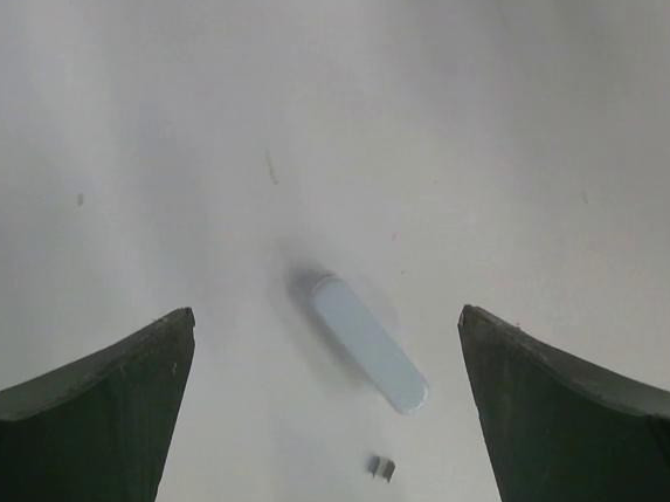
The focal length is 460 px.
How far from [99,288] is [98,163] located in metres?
0.09

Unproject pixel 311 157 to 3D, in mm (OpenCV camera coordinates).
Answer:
(-17, -67, 330)

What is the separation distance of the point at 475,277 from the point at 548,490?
0.861 ft

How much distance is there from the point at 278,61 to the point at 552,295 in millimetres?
268

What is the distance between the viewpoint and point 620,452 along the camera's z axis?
0.230 ft

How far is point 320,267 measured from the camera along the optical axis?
33.3cm

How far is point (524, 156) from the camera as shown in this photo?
34.2 cm

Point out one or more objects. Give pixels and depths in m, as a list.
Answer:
- stapler [367,342]: 0.306 m

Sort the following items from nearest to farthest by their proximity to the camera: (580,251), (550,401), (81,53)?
(550,401) < (81,53) < (580,251)

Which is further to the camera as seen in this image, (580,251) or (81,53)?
(580,251)

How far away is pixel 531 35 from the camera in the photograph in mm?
338

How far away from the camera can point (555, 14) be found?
0.34 meters

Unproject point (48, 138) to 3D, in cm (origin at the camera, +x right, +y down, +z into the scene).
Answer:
(-20.0, -7.8, 31.4)

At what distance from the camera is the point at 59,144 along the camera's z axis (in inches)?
12.38

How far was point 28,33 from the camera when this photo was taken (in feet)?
1.02

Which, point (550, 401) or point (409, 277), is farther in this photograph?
point (409, 277)

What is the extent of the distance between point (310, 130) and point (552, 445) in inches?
10.89

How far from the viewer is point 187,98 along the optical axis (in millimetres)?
321
